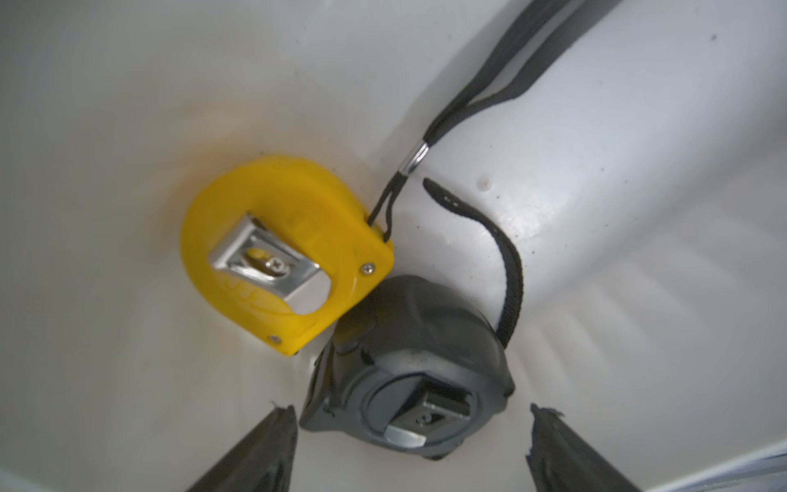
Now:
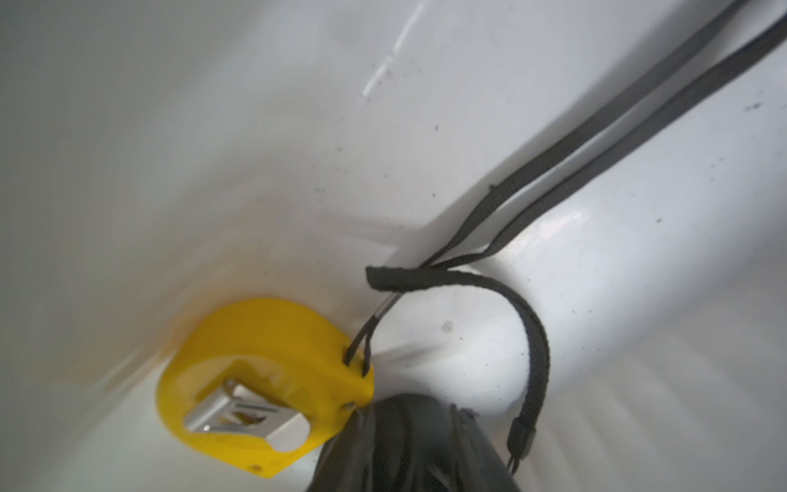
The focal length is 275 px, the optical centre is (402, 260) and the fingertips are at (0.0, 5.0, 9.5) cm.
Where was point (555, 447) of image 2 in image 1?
[547, 350]
